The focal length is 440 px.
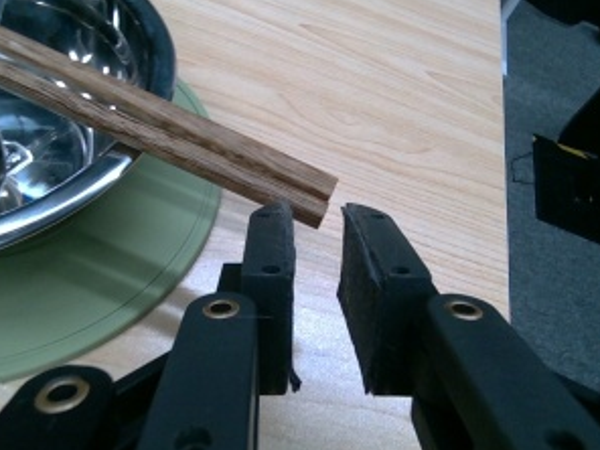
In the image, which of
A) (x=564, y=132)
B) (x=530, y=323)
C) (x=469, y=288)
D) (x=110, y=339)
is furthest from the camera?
(x=564, y=132)

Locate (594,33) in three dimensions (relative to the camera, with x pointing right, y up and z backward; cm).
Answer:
(116.4, 75.8, -178.4)

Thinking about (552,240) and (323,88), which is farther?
(552,240)

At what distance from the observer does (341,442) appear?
137 mm

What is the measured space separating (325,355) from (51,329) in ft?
0.286

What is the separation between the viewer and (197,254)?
0.513 ft

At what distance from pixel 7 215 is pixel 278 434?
96mm

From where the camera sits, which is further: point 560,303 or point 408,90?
point 560,303

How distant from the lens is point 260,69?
0.724 feet

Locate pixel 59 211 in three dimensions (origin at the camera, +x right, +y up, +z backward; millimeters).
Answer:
(-55, 3, -98)

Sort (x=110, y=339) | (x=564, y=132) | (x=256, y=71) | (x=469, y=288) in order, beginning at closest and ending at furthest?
(x=110, y=339) < (x=469, y=288) < (x=256, y=71) < (x=564, y=132)

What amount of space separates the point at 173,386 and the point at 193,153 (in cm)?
5.5

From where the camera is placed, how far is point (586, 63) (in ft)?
5.375

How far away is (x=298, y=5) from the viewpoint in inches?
10.25

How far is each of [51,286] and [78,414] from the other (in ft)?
0.321

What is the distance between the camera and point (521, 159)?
1263 mm

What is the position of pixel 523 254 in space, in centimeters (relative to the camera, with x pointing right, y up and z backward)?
(53.5, -7.0, -107.6)

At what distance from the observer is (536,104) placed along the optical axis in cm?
142.2

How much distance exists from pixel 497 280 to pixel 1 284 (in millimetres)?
182

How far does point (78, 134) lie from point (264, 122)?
79 mm

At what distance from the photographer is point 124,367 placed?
13.2 cm

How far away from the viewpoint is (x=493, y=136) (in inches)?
9.32

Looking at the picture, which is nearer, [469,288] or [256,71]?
[469,288]
